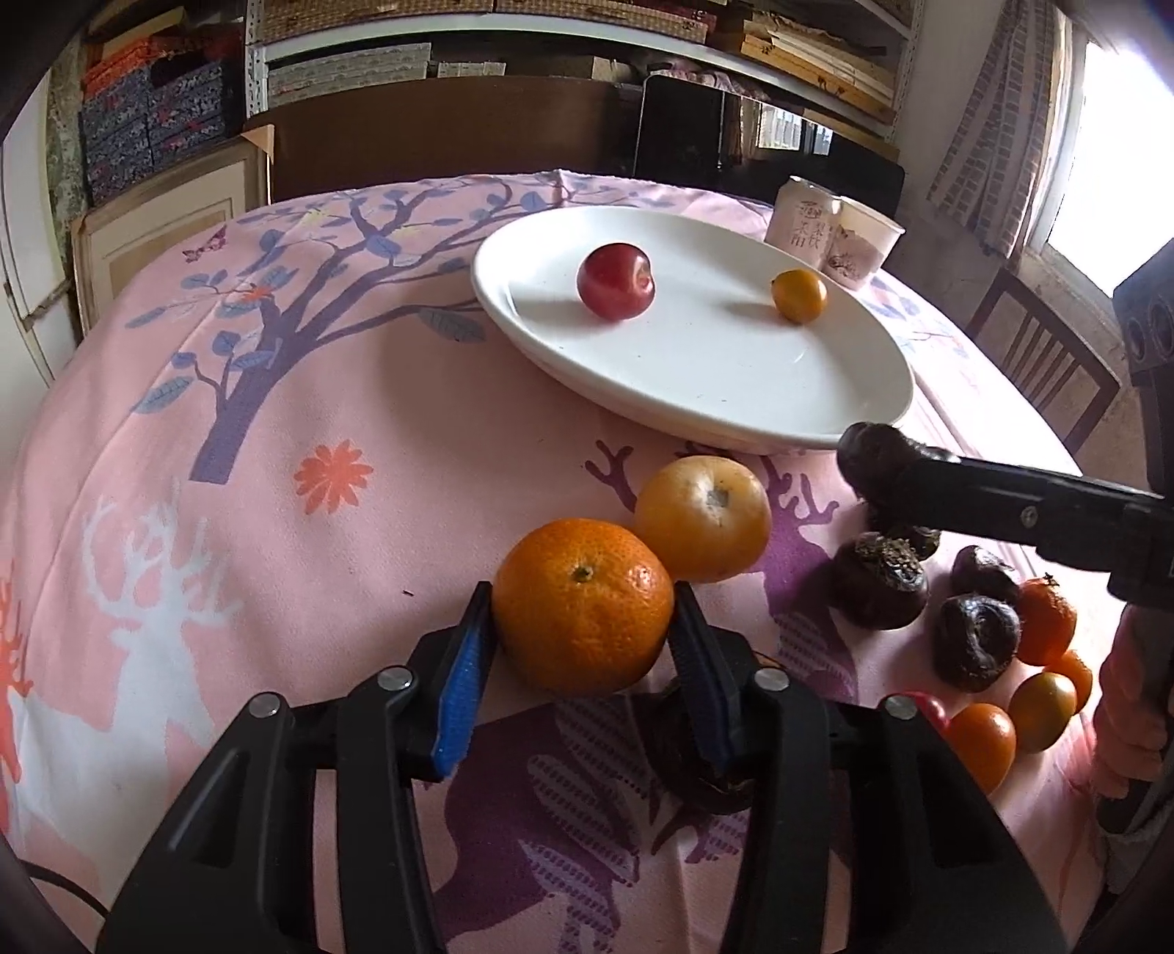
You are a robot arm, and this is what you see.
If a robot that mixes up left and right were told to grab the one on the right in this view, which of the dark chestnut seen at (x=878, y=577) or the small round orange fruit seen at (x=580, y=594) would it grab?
the small round orange fruit

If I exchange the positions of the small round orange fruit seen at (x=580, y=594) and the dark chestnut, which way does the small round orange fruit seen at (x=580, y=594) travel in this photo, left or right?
right

